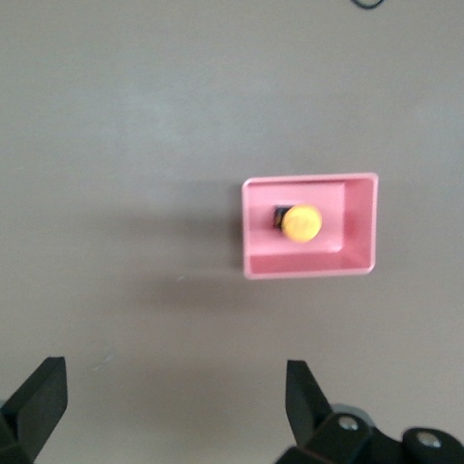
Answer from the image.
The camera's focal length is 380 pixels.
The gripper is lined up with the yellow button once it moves 114 mm right and 45 mm up.
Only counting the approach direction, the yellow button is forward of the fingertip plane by 229 mm.
